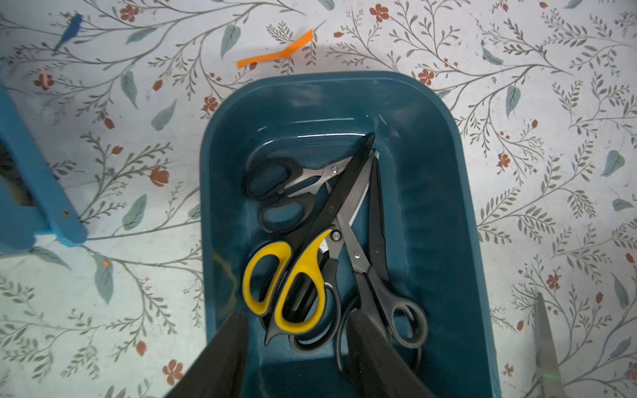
Input: right or left: the scissors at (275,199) position relative to gripper in the photo?
A) right B) left
Output: B)
Input: Quick check: is the dark teal storage box at (304,118) within 20 cm of the fingertips on the gripper, as the crow flies?
A) Yes B) No
Output: A)
Input: In this photo, which way must the scissors travel vertically to reach the dark teal storage box at (304,118): up or down?
A) up B) down
Output: A)
